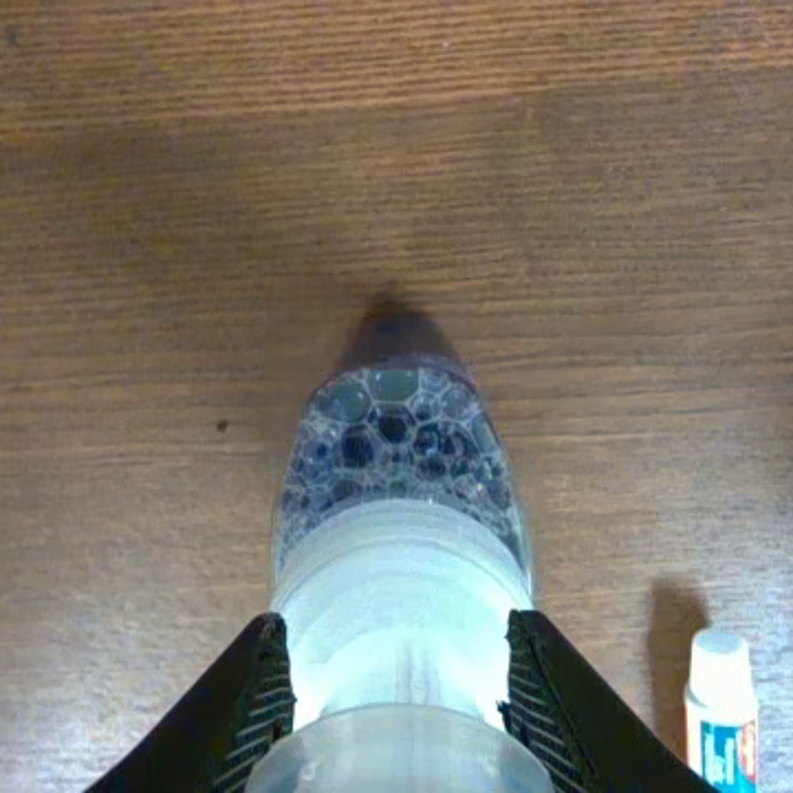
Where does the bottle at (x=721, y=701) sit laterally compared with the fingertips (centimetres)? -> That's 9.8 cm right.
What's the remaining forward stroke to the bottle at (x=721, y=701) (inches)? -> 3.4 in forward.
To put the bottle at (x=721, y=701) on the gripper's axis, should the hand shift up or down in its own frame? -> It's down in the gripper's frame.
